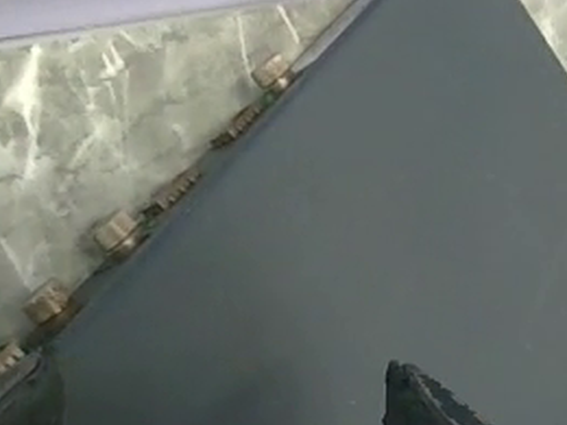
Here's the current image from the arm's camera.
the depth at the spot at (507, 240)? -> Estimated at 23.8 cm.
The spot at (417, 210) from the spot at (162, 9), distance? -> 9.4 cm
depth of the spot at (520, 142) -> 25.2 cm or so.
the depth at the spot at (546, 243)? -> 24.8 cm or so.
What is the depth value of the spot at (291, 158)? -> 19.6 cm, roughly.
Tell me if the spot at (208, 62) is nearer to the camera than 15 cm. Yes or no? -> No.
